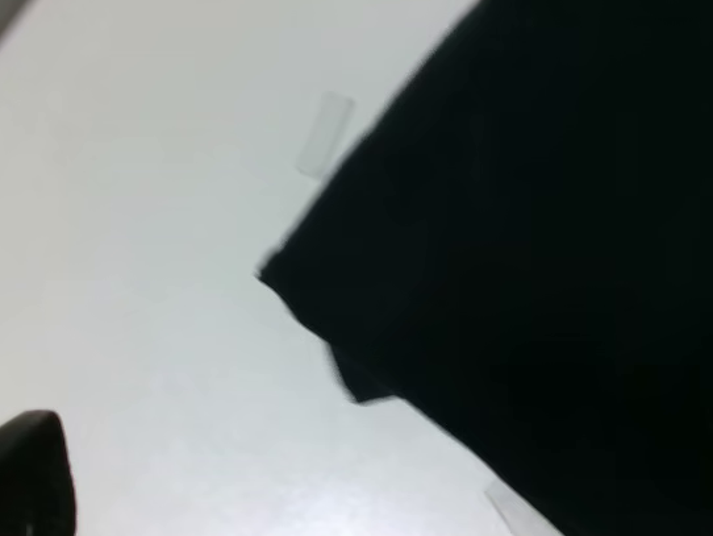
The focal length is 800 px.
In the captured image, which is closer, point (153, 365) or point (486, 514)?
point (486, 514)

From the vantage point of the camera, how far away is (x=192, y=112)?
287 millimetres

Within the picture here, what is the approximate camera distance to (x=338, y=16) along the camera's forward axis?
0.27 metres

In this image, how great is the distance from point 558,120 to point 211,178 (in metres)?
0.12

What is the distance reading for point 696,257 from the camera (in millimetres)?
214

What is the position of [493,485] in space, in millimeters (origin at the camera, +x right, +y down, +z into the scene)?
(40, 63, 234)

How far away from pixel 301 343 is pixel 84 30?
0.15m

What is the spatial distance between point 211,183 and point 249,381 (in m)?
0.07

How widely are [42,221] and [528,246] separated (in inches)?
7.10

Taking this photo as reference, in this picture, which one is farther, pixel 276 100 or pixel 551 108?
pixel 276 100

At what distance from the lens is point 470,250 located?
0.785 ft

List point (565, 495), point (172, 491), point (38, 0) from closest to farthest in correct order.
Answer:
point (565, 495) → point (172, 491) → point (38, 0)

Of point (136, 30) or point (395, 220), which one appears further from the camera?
point (136, 30)

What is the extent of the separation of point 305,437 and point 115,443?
0.07 meters

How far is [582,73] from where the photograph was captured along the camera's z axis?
0.762 ft

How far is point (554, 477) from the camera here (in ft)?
0.73

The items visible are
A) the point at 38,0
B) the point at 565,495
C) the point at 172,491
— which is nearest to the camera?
the point at 565,495

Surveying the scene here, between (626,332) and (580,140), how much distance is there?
2.21 inches

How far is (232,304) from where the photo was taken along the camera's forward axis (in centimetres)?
27.1

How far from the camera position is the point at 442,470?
0.24 meters

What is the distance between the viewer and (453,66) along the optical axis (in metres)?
0.25

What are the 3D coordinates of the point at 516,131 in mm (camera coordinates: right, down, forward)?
(48, -41, 237)

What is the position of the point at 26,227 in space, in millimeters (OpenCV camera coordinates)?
(-123, -15, 302)
